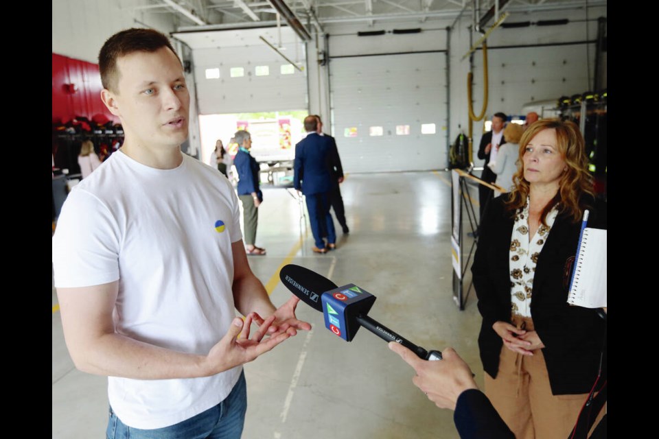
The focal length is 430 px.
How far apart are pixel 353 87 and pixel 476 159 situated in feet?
19.0

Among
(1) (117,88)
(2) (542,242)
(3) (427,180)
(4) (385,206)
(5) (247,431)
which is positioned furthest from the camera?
(3) (427,180)

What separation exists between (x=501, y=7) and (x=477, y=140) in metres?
6.79

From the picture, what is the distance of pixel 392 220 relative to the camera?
918 centimetres

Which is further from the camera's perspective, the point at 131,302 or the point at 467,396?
the point at 131,302

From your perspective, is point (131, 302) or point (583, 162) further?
point (583, 162)

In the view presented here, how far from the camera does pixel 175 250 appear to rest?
1338 millimetres

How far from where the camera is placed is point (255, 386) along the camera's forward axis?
11.2 ft

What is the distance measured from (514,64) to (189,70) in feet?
43.5

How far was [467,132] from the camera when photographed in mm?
17578

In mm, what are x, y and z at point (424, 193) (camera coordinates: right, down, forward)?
(2713, -735, 12375)

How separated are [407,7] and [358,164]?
6358mm

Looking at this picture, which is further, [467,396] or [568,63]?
[568,63]

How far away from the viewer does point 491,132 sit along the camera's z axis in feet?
24.2

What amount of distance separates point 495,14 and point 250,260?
929 cm

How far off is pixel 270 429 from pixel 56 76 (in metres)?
12.0

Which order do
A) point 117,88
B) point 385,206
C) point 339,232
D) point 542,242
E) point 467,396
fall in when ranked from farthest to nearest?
point 385,206 > point 339,232 > point 542,242 > point 117,88 > point 467,396

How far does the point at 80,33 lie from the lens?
12.5 meters

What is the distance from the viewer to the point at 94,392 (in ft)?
11.2

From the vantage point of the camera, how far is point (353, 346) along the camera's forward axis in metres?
3.99

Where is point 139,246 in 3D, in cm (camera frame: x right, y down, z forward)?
(-56, 8, 126)

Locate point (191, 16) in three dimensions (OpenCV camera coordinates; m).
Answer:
(-4.68, -6.89, 14.68)

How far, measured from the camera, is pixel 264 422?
118 inches
